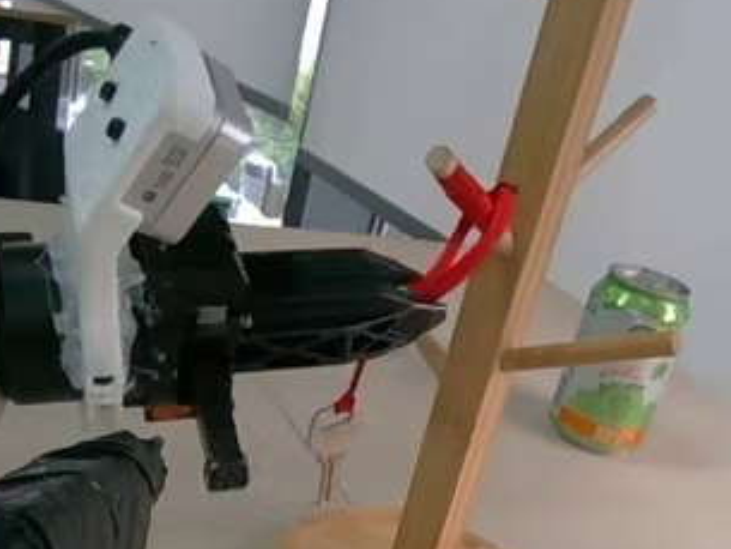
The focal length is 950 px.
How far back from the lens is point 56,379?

27.1 centimeters

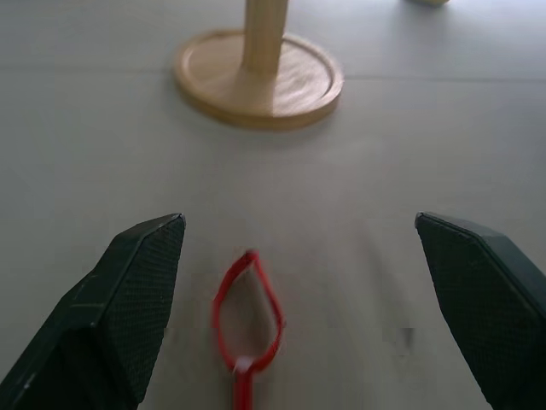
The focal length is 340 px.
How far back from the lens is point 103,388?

6.1 centimeters

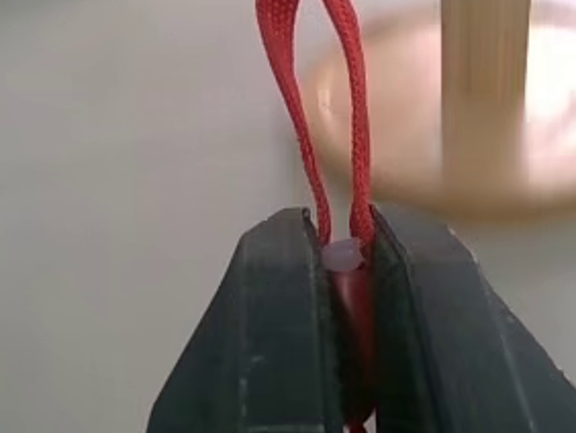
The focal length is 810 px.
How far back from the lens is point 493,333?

7.0 centimeters

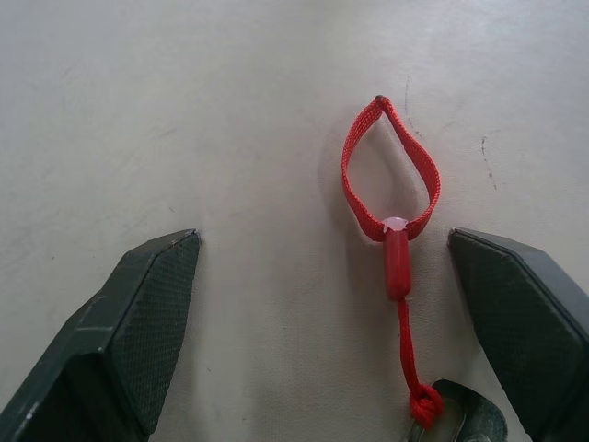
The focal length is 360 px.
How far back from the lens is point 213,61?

13.2 centimeters

